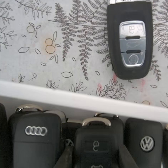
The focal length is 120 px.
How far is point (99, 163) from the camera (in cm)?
7.7
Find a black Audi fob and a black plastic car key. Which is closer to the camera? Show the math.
Black Audi fob: at (131, 38), depth ~ 10.1 cm
Black plastic car key: at (96, 152), depth ~ 8.0 cm
Compare the depths: 8.0 < 10.1
Answer: black plastic car key
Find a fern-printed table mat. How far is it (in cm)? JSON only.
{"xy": [13, 40], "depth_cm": 11.1}
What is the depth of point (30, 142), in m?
0.08
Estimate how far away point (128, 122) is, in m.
0.11
